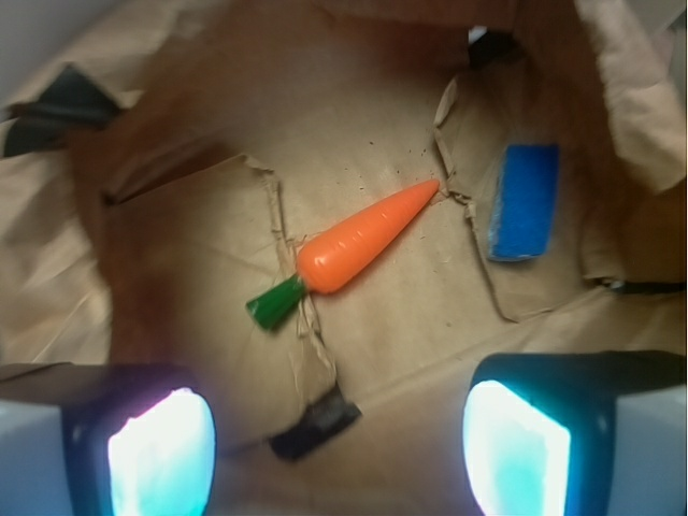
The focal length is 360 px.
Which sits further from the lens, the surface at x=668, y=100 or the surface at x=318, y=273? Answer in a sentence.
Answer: It would be the surface at x=318, y=273.
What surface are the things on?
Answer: Creased brown paper
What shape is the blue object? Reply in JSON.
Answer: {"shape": "rectangular"}
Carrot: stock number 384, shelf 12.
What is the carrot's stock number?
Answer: The carrot's stock number is 384.
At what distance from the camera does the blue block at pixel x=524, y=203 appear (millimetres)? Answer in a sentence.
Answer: That's 183mm.
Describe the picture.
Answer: A toy carrot and a blue block lie on creased brown paper, with two brightly glowing gripper fingers at the bottom of the view.
